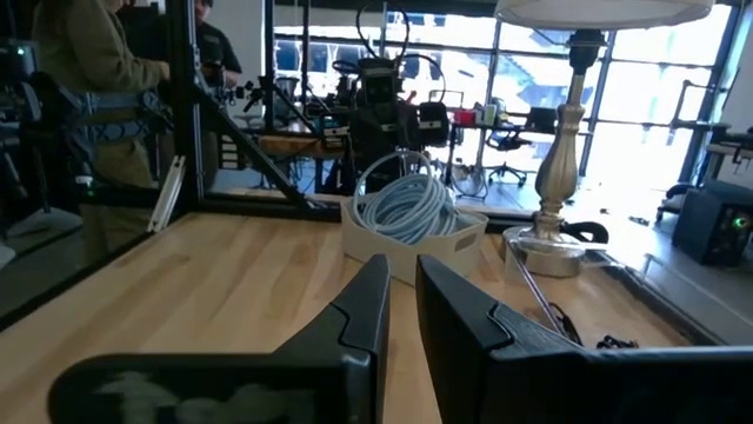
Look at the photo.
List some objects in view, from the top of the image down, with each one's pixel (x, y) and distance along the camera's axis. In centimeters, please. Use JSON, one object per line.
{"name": "black office chair", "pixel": [539, 120], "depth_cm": 372.6}
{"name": "beige storage bin", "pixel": [460, 251], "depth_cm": 50.8}

